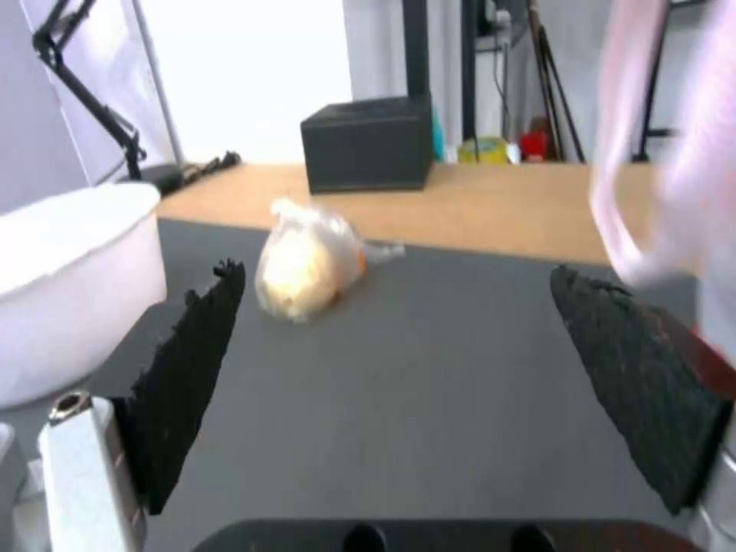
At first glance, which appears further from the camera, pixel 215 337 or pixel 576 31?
pixel 576 31

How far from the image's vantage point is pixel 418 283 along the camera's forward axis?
1.295 ft

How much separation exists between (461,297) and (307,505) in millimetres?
209

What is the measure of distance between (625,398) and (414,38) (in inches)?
29.98

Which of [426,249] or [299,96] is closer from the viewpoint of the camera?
[426,249]

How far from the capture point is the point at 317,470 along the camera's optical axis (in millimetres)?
239

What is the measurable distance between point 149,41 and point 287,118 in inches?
15.42

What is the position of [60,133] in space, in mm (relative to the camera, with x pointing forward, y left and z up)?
(1039, 871, 298)

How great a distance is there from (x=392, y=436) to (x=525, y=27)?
97.14 inches

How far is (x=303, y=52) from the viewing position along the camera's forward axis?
735 mm

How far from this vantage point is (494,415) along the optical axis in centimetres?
25.1

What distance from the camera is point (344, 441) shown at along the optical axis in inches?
9.99

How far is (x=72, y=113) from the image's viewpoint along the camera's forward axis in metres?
1.029

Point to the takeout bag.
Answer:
[675, 154]

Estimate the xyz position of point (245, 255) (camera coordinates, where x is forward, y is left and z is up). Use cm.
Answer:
(50.6, 16.8, 2.0)

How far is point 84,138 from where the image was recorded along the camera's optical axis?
104.9 cm

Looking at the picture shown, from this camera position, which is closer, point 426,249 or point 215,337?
point 215,337

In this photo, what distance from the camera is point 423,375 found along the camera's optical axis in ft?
0.953
